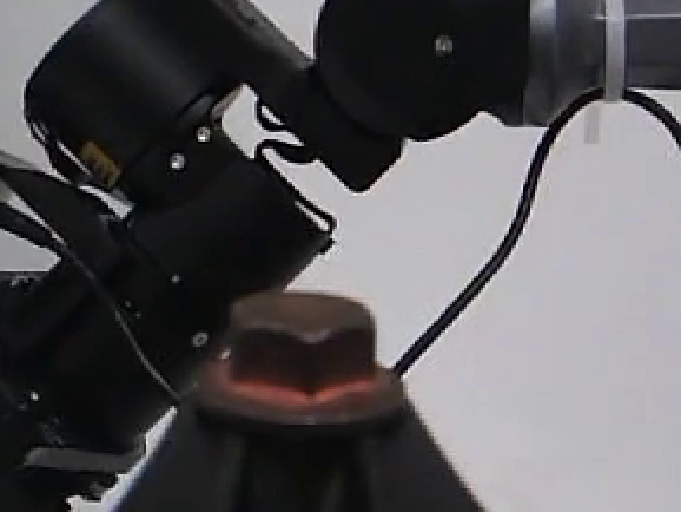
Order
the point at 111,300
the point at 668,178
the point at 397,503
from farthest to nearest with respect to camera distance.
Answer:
1. the point at 668,178
2. the point at 111,300
3. the point at 397,503

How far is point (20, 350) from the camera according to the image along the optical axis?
36.4cm

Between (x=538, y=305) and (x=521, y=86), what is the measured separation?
45.9 cm

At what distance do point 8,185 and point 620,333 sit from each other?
0.514 metres

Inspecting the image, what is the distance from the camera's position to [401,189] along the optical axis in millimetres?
865

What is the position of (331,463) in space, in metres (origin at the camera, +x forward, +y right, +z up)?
(0.100, -0.001, -0.017)

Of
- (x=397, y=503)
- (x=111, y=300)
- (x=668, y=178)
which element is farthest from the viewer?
(x=668, y=178)

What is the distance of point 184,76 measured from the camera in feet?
1.192

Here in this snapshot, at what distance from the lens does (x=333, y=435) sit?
9.9 centimetres

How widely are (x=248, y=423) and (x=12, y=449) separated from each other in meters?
0.272

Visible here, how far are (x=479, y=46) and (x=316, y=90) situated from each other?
5.4 cm

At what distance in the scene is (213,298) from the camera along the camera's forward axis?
0.363 metres

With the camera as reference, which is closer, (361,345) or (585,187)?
(361,345)

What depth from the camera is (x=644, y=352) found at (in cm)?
77.8

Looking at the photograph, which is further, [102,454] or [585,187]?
[585,187]

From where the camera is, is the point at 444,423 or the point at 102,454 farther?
the point at 444,423

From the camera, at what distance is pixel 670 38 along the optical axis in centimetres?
37.2

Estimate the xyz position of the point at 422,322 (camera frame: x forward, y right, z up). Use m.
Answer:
(0.862, 0.060, -0.048)

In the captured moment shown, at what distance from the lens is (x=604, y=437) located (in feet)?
2.617

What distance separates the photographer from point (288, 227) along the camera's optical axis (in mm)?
365

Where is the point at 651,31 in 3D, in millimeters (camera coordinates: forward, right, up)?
(373, 99, 72)

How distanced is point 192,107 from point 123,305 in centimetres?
6.6

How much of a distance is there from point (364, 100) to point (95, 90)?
3.37 inches
